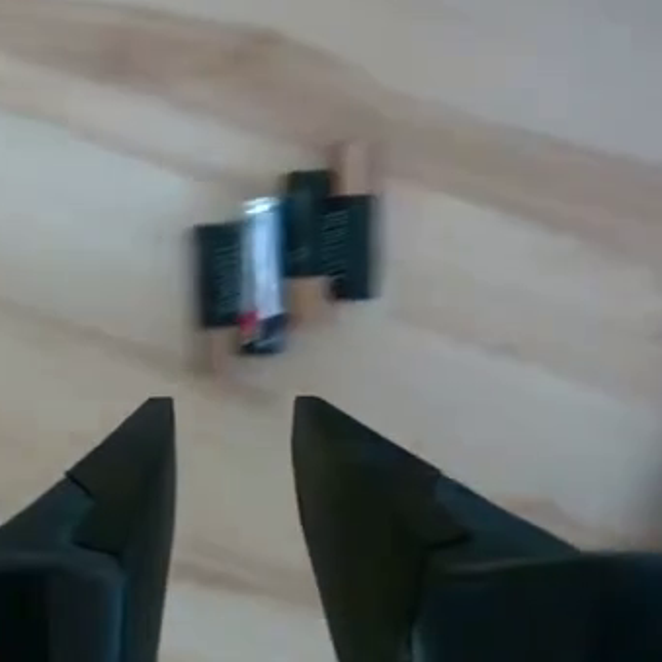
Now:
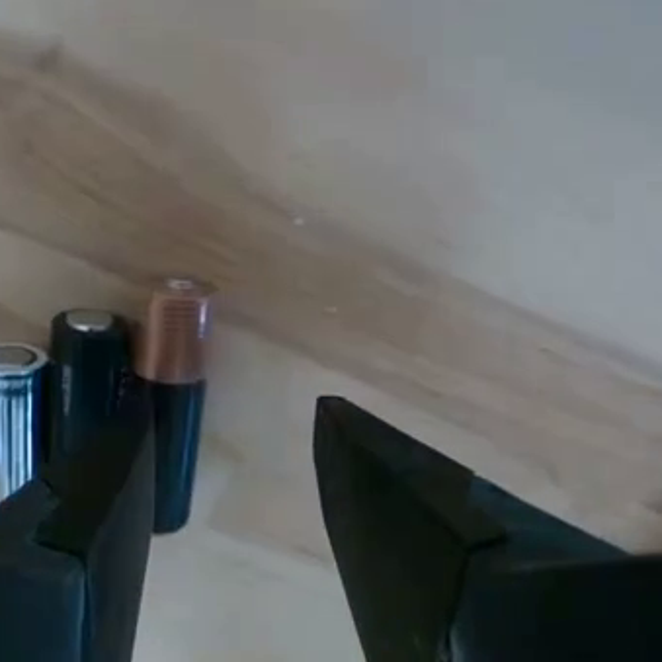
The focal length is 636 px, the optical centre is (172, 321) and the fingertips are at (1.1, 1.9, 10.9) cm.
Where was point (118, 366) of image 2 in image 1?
[323, 197]
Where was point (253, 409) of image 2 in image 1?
[408, 230]
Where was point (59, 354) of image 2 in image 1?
[289, 191]
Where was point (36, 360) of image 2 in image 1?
[273, 202]
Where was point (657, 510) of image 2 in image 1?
out of view
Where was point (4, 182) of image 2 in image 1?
[249, 106]
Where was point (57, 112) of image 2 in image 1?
[274, 65]
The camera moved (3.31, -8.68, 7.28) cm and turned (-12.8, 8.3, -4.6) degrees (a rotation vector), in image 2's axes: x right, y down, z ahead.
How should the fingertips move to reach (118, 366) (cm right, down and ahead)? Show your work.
Same point in image 1: (323, 197)
Lens distortion: small
Without the rotation = (323, 197) rotated by (12.8, -8.3, 4.6) degrees = (251, 55)
Disparity in y = 55 − 366 = -311 px
Pixels from centre = 55 − 321 = -266 px
Depth = (focal length × move down − pixels from centre × move ahead) / disparity = (636 × (-8.68) − (-266) × 7.28) / (-311) = (-5520.48 − (-1936.48)) / (-311) = -3584 / (-311) = 11.5 cm
Right of the camera = (x − centre x) × depth / focal length = (118 − 172) × 11.5 / 636 = -1.0 cm
Down from the camera = (y − centre y) × depth / focal length = (366 − 321) × 11.5 / 636 = 0.8 cm
Offset = (right, down, depth) − fingertips = (-1.0, 0.8, 11.5) − (1.1, 1.9, 10.9) = (-2.1, -1.1, 0.6) cm
Would closing now pinch that exact spot? maybe
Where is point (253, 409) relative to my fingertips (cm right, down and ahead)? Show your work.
Same point in image 1: (408, 230)
Lens distortion: small
Without the rotation = (408, 230) rotated by (12.8, -8.3, 4.6) degrees = (330, 101)
Disparity in y = 101 − 409 = -308 px
Pixels from centre = 101 − 321 = -220 px
Depth = (focal length × move down − pixels from centre × move ahead) / disparity = (636 × (-8.68) − (-220) × 7.28) / (-308) = (-5520.48 − (-1601.6)) / (-308) = -3918.88 / (-308) = 12.7 cm
Right of the camera = (x − centre x) × depth / focal length = (253 − 172) × 12.7 / 636 = 1.6 cm
Down from the camera = (y − centre y) × depth / focal length = (409 − 321) × 12.7 / 636 = 1.8 cm
Offset = (right, down, depth) − fingertips = (1.6, 1.8, 12.7) − (1.1, 1.9, 10.9) = (0.5, -0.1, 1.8) cm
Would closing now pinch that exact spot? no
